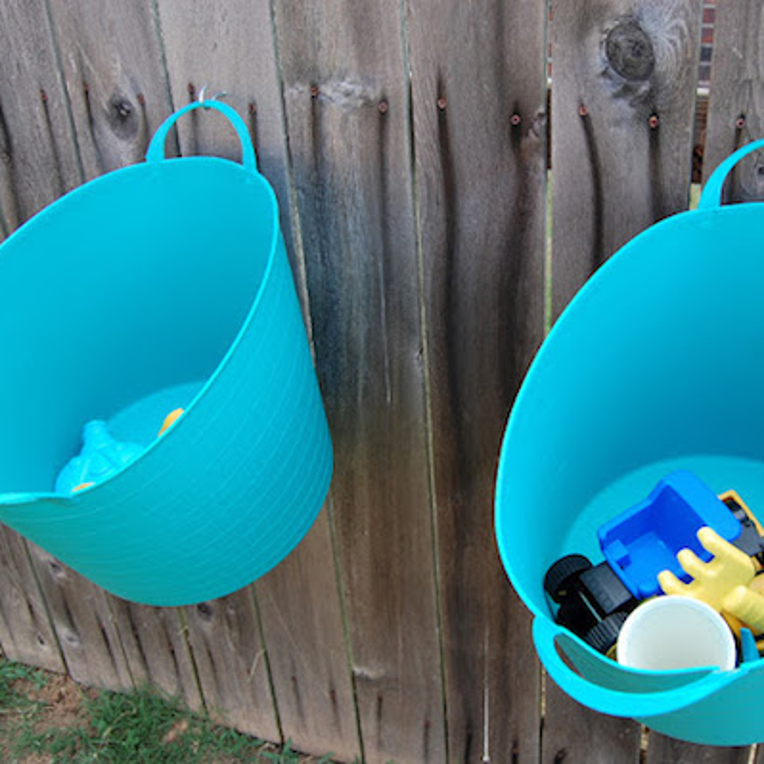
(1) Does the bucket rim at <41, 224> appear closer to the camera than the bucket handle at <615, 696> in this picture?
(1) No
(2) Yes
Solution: (1)
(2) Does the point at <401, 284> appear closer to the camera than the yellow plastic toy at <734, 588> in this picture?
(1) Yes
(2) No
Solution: (2)
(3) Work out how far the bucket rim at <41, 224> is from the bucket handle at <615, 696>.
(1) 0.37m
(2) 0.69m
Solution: (2)
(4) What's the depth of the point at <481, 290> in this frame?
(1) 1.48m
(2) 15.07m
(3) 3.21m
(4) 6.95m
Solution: (1)
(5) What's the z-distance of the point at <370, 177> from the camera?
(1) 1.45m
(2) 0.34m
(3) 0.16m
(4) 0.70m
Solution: (1)
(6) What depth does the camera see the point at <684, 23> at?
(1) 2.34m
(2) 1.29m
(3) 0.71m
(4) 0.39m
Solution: (2)
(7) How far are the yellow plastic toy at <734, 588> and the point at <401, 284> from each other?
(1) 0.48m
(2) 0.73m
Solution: (1)
